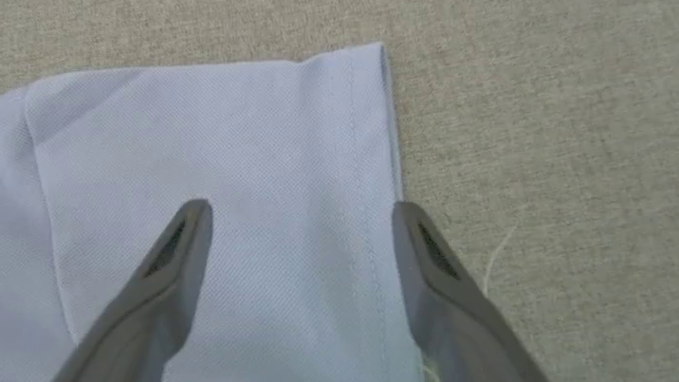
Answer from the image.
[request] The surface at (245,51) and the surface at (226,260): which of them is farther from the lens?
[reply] the surface at (245,51)
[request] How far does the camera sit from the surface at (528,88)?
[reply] 0.177 m
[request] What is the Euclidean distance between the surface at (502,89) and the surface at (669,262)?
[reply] 0.078 m
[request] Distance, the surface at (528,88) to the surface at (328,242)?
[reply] 0.095 m
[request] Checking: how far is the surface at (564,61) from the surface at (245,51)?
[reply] 0.125 m
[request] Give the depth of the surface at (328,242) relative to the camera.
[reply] 0.157 m
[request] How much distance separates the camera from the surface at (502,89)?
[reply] 0.178 m
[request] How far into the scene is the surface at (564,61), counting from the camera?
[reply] 0.180 m
